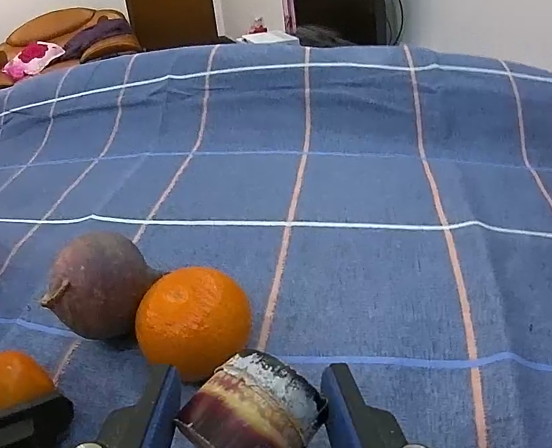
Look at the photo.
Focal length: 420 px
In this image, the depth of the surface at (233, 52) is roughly 14.2 inches.
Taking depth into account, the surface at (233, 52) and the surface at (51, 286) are 11.1 inches apart.
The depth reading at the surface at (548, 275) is 7.4 inches.
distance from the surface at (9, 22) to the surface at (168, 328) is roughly 176.4 inches
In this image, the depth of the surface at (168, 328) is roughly 5.7 inches.
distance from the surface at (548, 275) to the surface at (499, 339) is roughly 2.6 inches
